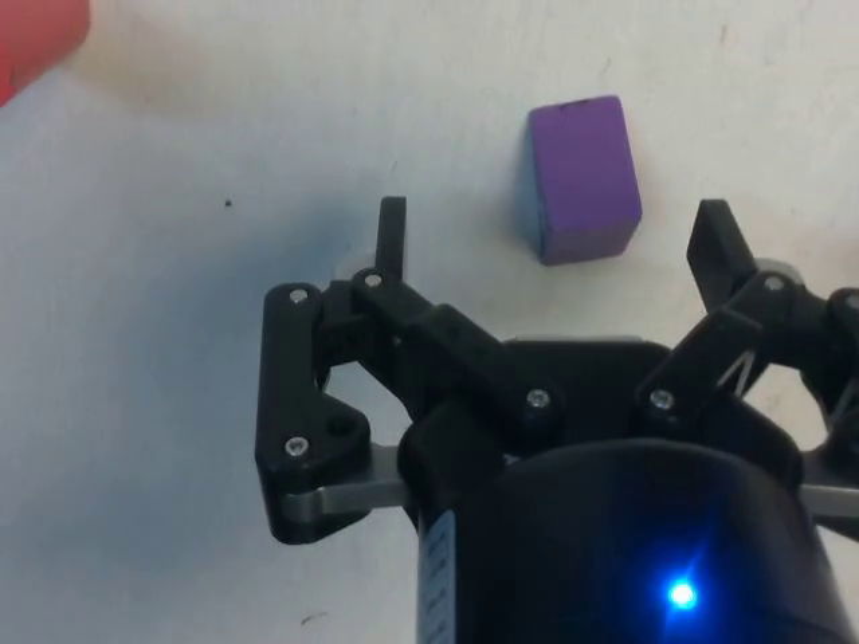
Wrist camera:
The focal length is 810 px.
- the block measured width: 30 millimeters
- the block range from camera: 252 millimeters
